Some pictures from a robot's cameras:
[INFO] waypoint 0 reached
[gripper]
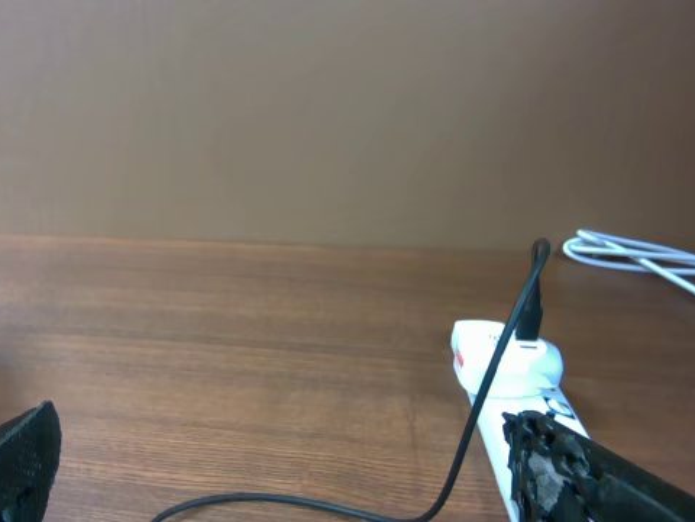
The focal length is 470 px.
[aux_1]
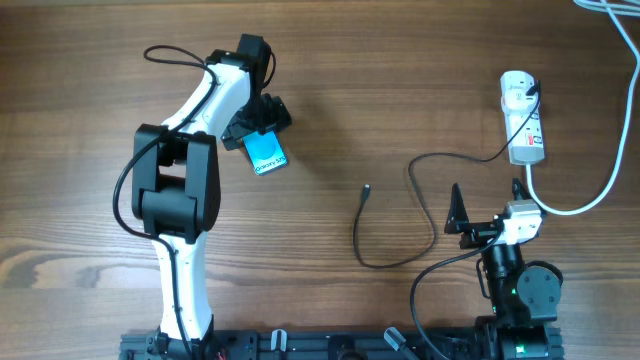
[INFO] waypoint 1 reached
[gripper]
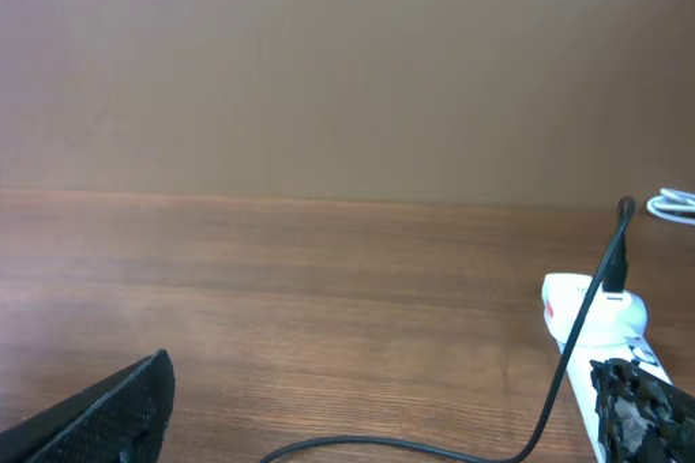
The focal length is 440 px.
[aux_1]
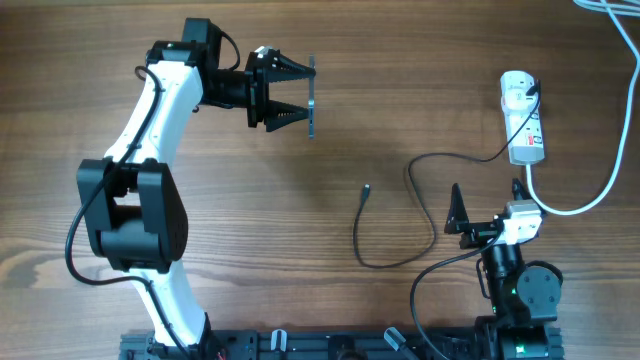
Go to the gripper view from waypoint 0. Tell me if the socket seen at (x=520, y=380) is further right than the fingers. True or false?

true

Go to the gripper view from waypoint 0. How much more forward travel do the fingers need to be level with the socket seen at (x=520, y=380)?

19.5 cm

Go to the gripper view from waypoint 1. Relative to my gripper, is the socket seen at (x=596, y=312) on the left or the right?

right

